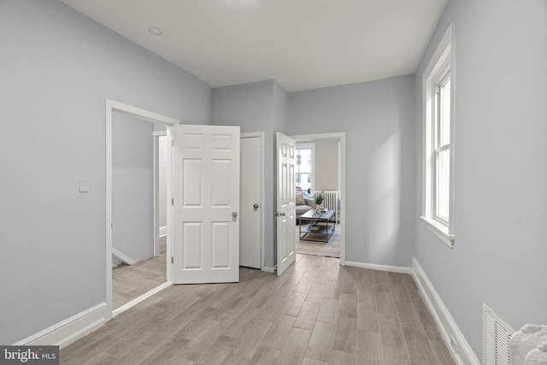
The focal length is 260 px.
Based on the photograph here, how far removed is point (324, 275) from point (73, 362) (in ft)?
9.08

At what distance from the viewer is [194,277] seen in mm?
3320

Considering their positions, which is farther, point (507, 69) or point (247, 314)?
point (247, 314)

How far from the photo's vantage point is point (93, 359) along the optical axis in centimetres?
192

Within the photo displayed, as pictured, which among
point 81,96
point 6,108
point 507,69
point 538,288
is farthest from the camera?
point 81,96

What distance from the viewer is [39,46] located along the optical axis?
6.39 ft

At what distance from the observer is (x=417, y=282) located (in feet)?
10.5

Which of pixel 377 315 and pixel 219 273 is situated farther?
pixel 219 273

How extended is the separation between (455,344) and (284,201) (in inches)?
97.3

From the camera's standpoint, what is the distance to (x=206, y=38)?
2664mm

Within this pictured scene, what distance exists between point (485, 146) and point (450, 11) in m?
1.30

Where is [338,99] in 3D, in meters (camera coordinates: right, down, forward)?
(1.01, -1.29, 4.01)

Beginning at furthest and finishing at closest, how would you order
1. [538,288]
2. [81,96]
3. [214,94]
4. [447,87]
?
[214,94]
[447,87]
[81,96]
[538,288]

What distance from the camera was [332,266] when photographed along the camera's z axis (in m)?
3.97

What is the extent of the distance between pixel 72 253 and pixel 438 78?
152 inches

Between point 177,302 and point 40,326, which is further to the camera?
point 177,302

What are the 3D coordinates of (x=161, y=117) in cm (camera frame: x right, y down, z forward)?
(-133, -78, 307)

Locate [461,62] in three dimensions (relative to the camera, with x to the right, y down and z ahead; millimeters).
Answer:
(1328, -847, 1819)

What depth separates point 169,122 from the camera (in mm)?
3225

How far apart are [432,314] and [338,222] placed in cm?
486

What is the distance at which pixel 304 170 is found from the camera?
8383 millimetres

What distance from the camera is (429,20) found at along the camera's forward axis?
7.75 ft

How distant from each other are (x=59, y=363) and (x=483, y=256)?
295cm
